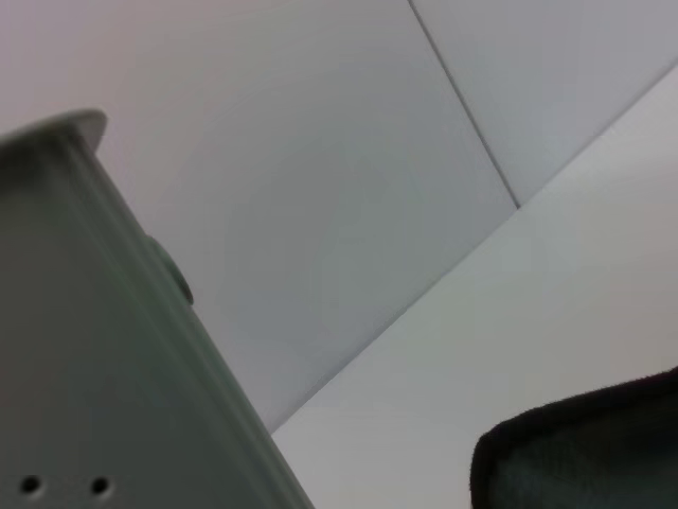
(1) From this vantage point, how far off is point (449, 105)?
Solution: 517 millimetres from the camera.
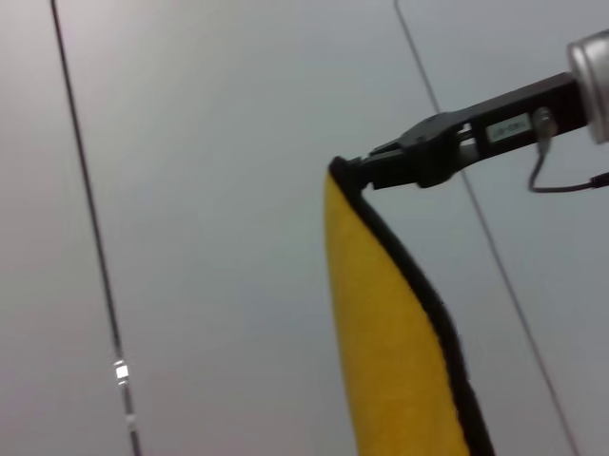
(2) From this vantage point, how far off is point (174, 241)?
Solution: 529 millimetres from the camera.
